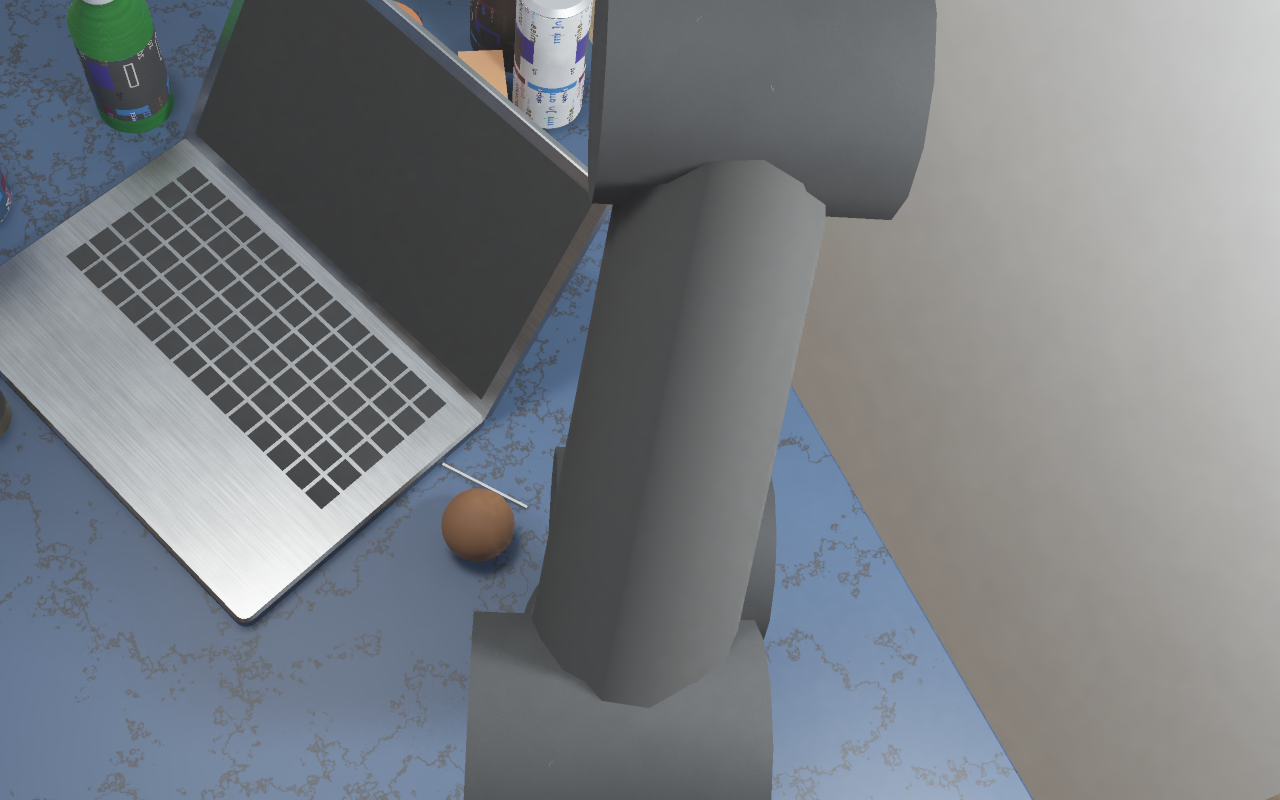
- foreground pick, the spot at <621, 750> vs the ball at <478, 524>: The spot at <621, 750>
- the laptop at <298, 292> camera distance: 41.3 inches
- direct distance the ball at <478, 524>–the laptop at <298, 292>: 8.9 inches
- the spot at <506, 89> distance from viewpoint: 43.8 inches
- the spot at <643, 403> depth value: 20.9 inches
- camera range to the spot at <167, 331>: 40.4 inches
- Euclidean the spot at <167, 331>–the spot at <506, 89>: 11.9 inches
